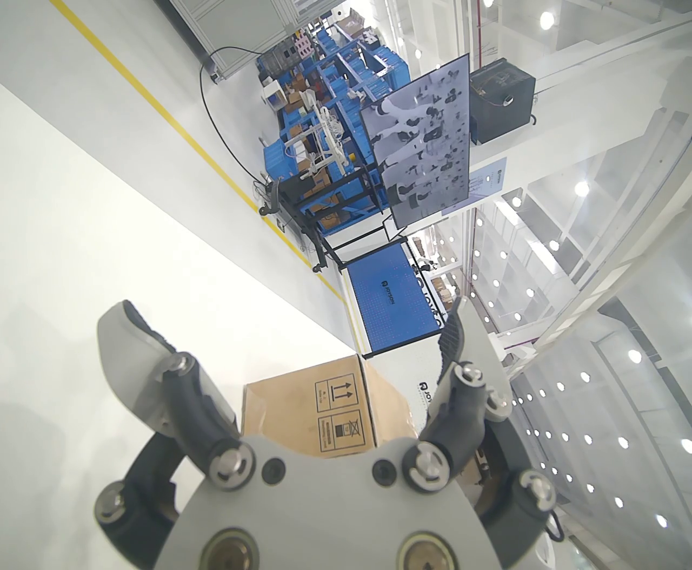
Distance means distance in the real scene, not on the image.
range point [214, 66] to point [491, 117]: 296.2 cm
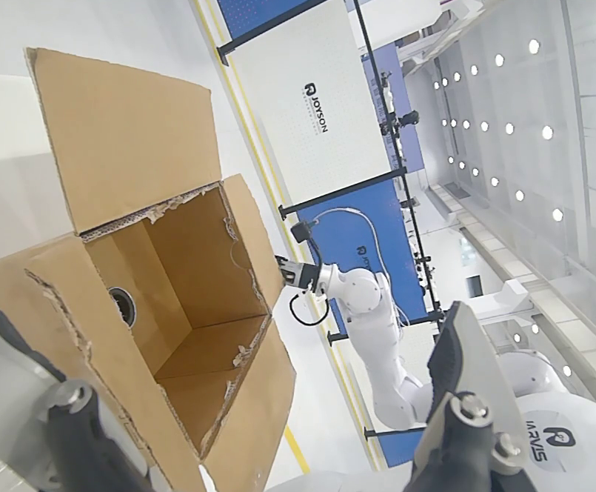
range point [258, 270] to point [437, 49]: 796.0 cm
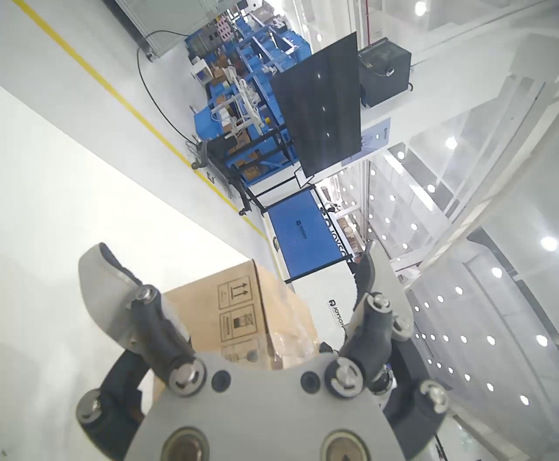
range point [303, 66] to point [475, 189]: 435.1 cm
